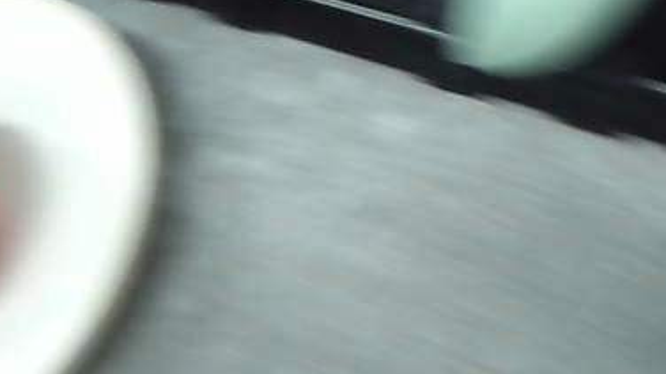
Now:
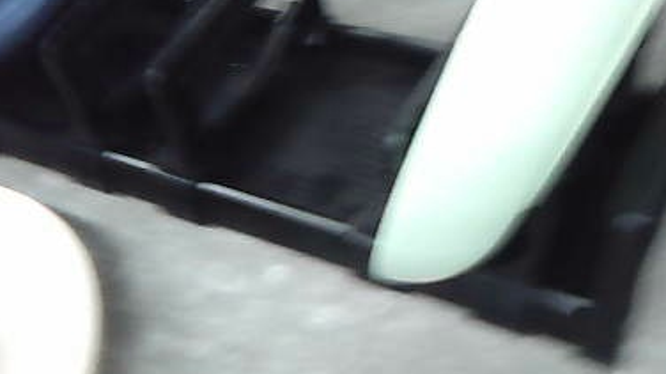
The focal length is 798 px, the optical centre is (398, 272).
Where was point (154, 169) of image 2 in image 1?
out of view
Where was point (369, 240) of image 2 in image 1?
[440, 34]
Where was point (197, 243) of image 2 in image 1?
[249, 51]
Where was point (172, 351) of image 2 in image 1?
[230, 169]
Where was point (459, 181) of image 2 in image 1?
out of view
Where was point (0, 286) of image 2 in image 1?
[47, 105]
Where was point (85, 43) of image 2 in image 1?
out of view
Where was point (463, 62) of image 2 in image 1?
out of view
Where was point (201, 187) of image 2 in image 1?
out of view
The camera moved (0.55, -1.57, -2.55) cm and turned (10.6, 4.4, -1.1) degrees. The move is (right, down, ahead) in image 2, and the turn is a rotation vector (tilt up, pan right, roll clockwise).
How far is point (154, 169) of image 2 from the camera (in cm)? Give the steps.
Match in image 1: out of view, so can't triangulate
Depth ≈ 32.3 cm
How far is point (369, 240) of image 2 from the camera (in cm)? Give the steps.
Match in image 1: (440, 34)
Lens distortion: small
Corrected for the turn = (440, 34) rotated by (-10.6, -4.4, 1.1) degrees = (381, 189)
Shift in y = 189 - 240 = -51 px
Pixels from centre = 189 - 272 = -83 px
Depth = (focal length * move down - pixels from centre * move ahead) / shift = (798 * (-1.57) - (-83) * (-2.55)) / (-51) = (-1252.86 - 211.65) / (-51) = -1464.51 / (-51) = 28.7 cm
